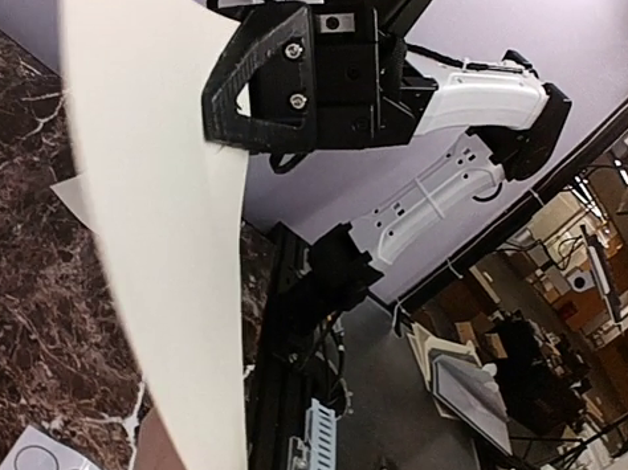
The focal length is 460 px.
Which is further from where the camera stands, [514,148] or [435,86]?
[514,148]

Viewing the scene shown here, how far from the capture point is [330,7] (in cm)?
19.1

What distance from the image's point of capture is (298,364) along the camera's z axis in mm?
543

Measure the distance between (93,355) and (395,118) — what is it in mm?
314

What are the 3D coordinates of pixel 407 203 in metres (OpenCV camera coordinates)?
(0.109, -0.037, 0.521)

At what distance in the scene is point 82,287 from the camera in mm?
393

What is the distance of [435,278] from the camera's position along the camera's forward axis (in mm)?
836

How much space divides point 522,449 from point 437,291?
2.836 m

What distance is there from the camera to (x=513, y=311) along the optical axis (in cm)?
386.3

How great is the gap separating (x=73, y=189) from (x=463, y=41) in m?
0.583

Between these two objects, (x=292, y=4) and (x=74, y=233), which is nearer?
(x=292, y=4)

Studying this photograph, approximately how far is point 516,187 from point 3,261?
765 millimetres

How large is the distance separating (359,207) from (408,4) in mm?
536

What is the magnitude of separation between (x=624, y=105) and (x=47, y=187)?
0.888 metres

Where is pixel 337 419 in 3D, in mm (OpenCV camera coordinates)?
(31, 229, 537)

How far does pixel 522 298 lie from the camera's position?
4.334 metres

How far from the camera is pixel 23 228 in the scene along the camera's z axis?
378 millimetres

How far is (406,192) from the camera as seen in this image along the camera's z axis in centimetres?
52.7

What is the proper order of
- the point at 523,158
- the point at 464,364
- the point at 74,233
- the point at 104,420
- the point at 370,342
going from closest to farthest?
the point at 104,420 < the point at 74,233 < the point at 523,158 < the point at 370,342 < the point at 464,364

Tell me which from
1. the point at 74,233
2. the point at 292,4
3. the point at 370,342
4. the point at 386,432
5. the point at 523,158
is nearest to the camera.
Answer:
the point at 292,4

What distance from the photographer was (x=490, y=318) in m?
3.697

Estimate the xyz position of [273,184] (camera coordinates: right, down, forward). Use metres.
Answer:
(-0.068, -0.085, 0.761)

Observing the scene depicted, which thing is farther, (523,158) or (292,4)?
(523,158)
